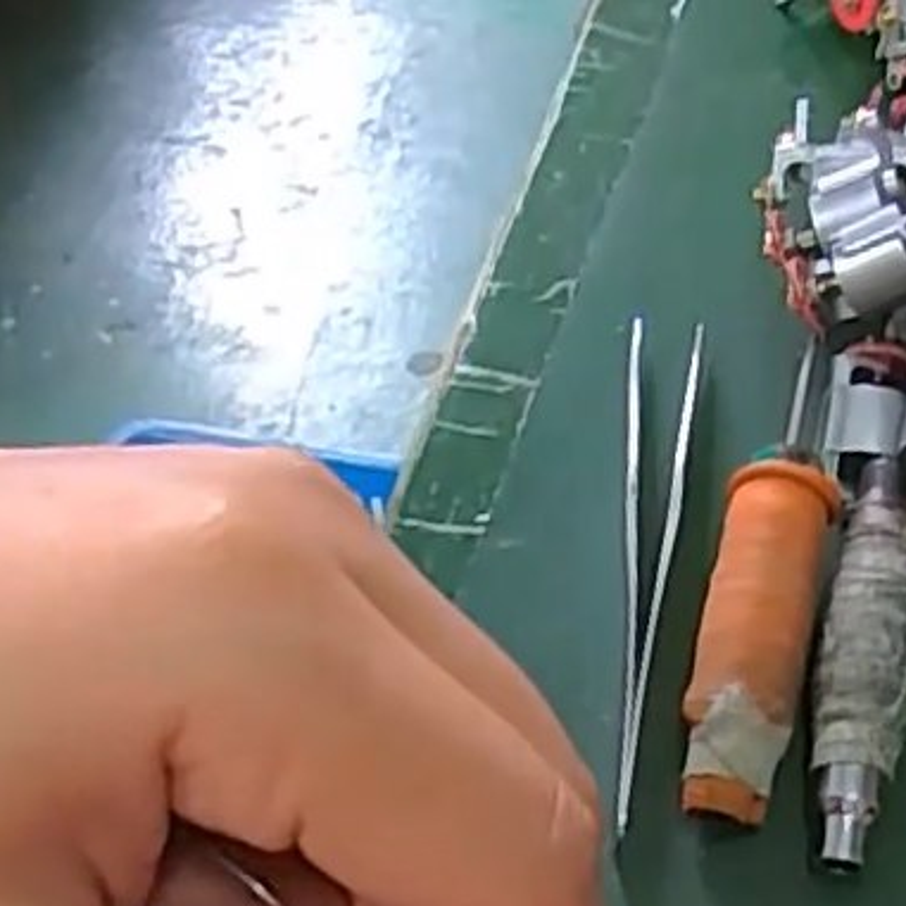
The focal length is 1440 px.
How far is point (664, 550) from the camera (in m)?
0.24
